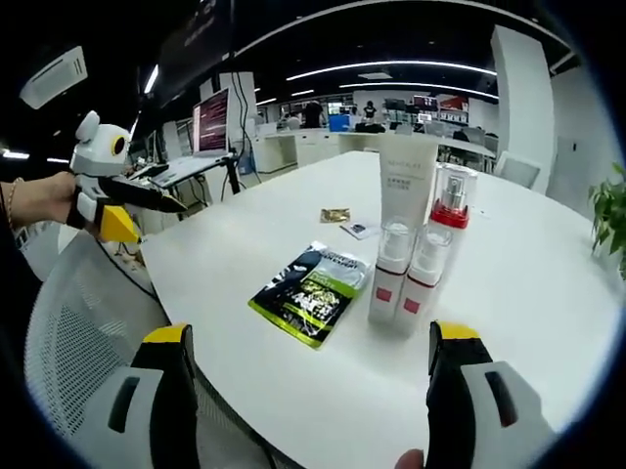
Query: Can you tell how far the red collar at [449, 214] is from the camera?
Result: About 15.0 centimetres.
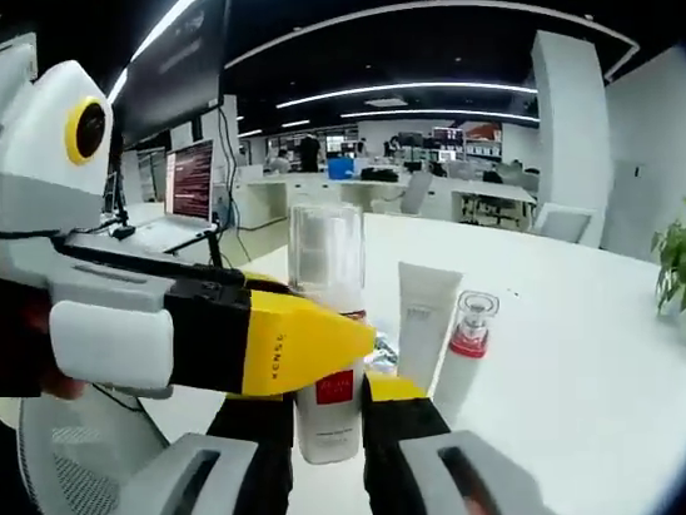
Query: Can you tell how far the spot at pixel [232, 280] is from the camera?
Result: About 11.2 centimetres.
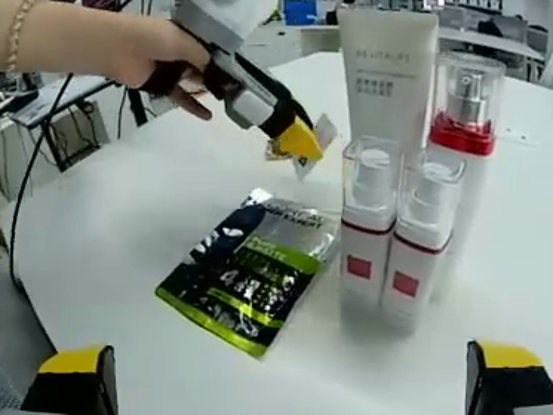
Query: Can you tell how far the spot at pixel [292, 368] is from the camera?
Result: About 18.4 centimetres.
